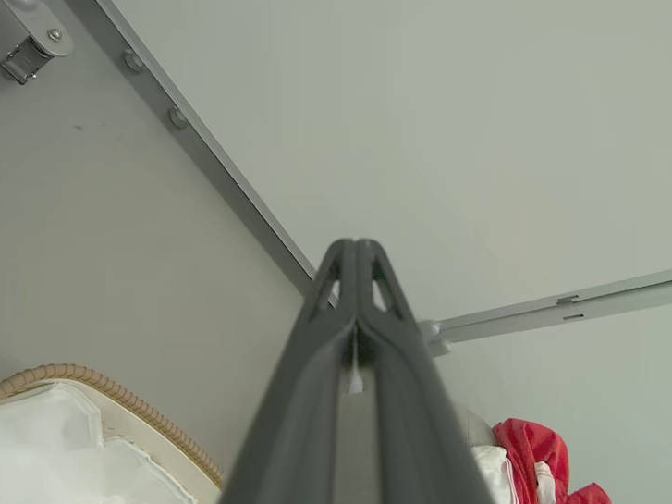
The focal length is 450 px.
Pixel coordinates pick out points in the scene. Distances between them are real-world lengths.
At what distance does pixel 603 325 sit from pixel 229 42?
836 mm

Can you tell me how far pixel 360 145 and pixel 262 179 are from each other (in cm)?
18.6

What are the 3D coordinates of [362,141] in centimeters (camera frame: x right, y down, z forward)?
(4.3, -17.4, 70.2)

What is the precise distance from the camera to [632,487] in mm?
1209

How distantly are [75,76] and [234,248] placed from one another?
369mm

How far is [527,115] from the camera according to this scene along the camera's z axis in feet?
2.078

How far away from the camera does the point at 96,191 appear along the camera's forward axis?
624 millimetres

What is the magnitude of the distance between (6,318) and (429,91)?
59.8cm

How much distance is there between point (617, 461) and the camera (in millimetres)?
1144

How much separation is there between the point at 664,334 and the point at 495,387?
36.3 cm

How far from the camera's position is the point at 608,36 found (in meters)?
0.550

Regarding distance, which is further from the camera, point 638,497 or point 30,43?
point 638,497

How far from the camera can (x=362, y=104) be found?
66.6 cm

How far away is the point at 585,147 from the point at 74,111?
737 mm

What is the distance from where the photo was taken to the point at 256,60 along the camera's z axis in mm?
649

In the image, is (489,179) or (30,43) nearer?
(30,43)

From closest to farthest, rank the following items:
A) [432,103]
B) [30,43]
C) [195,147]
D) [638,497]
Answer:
[30,43]
[432,103]
[195,147]
[638,497]

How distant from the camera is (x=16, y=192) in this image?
1.728ft

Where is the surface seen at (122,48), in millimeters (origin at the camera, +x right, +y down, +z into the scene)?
(-352, -337, 741)

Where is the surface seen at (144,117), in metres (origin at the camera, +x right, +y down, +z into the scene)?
(-0.316, -0.223, 0.746)

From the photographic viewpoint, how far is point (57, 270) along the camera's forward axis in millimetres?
542

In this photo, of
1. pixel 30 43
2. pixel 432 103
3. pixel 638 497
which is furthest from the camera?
pixel 638 497

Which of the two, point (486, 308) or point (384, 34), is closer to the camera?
point (384, 34)
